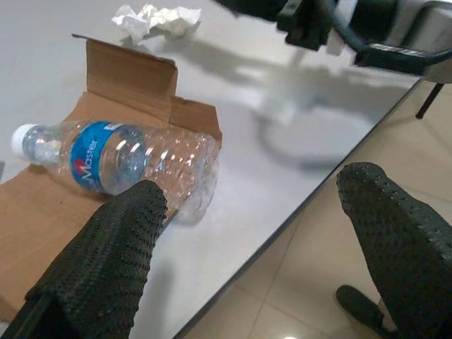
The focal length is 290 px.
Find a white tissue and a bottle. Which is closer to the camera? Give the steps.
White tissue: at (176, 20), depth ≈ 30.5 cm
Bottle: at (104, 157), depth ≈ 18.3 cm
Depths: 18.3 < 30.5
Answer: bottle
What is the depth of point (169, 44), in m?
0.319
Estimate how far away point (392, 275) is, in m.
0.069
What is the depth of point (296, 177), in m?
0.219
